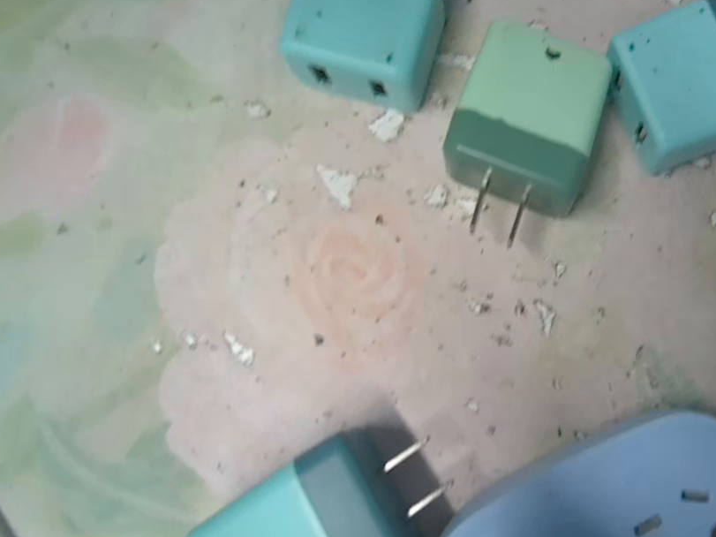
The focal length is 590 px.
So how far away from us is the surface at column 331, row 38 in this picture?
18.0 centimeters
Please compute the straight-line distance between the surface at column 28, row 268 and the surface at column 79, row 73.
5.9 centimeters
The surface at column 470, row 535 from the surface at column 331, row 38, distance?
13.3 centimeters
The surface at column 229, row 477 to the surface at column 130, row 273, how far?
6.5 centimeters
